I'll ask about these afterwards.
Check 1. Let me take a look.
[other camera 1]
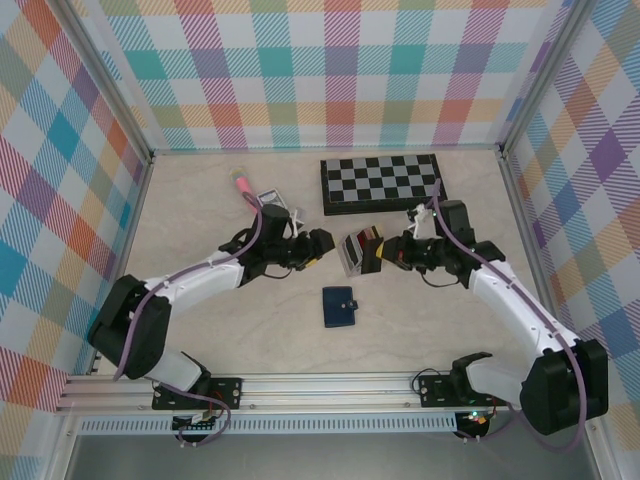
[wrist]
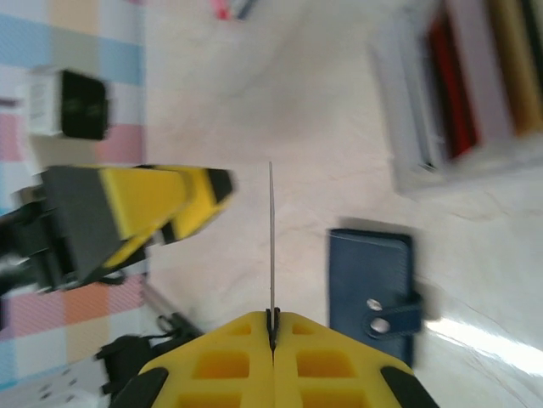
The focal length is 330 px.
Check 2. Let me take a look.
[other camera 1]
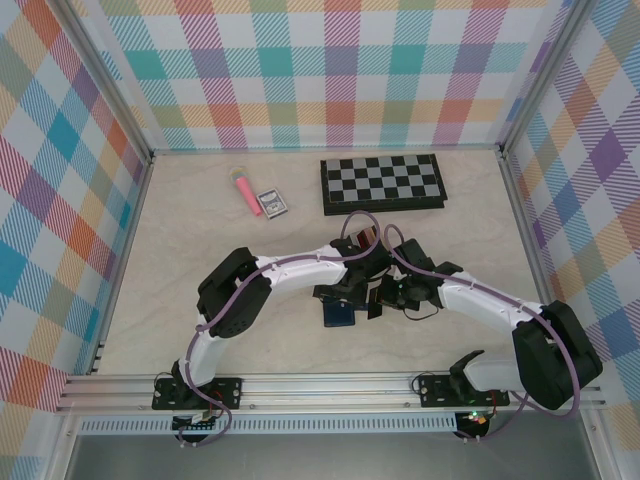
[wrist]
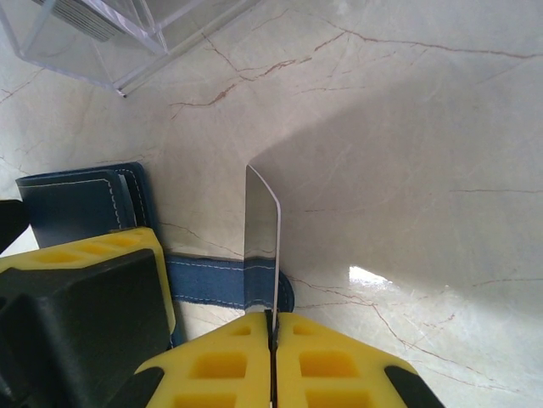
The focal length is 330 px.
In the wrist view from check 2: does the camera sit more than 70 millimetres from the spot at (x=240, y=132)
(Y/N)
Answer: Y
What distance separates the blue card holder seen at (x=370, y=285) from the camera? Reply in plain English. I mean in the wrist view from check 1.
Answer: 257 millimetres or so.
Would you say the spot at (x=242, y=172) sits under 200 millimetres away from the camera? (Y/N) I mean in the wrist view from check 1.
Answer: N
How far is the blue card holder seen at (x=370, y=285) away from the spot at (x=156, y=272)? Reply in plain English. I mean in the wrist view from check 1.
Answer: ~567 millimetres
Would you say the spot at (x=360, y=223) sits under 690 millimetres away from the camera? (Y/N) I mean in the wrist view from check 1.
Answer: Y
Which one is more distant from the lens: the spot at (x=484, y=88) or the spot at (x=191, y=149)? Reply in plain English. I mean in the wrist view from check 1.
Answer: The spot at (x=191, y=149) is the farther one.
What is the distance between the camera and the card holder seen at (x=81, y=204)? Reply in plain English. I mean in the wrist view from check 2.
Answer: 142 millimetres.
